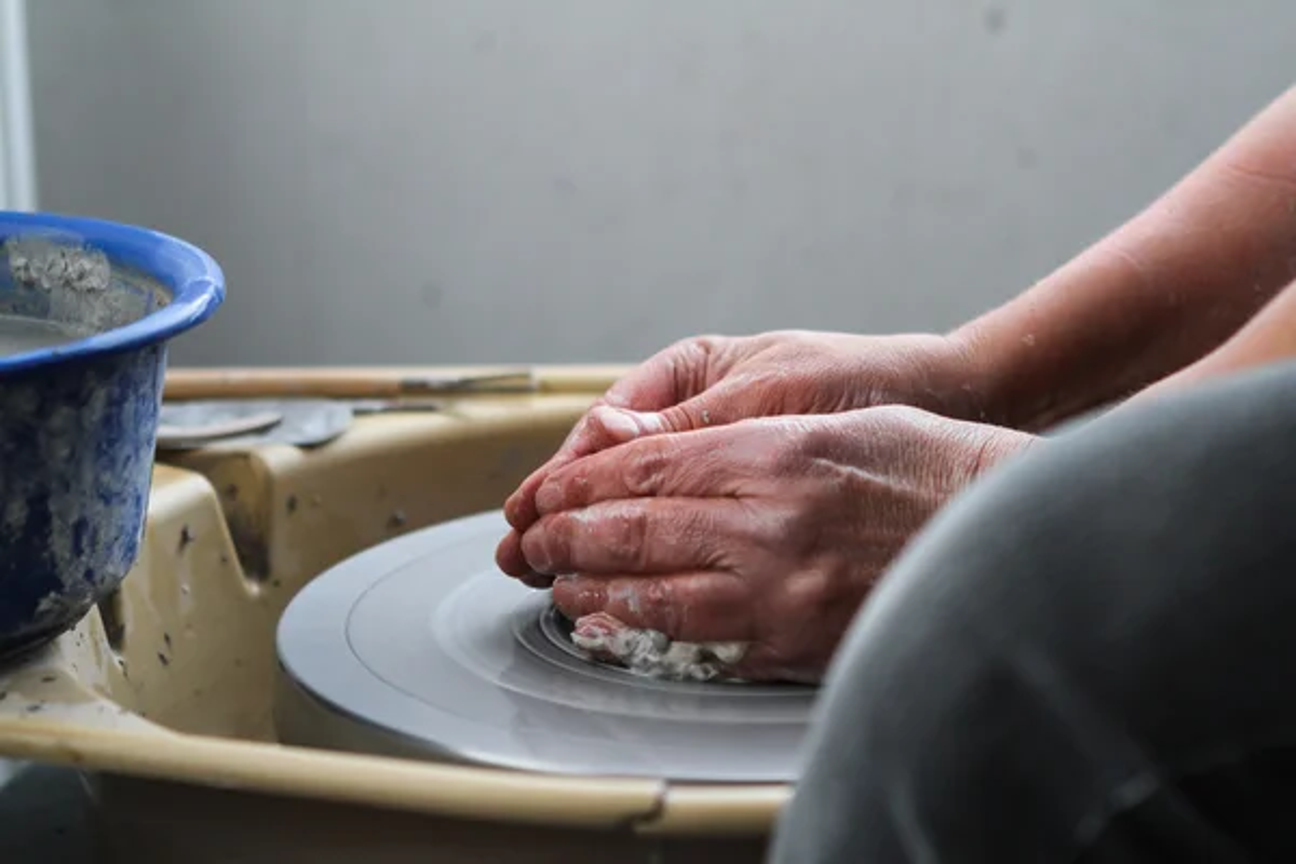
Input: If I'm looking through this camera, how far away is the metal wheel disc?
Output: 100.4 cm.
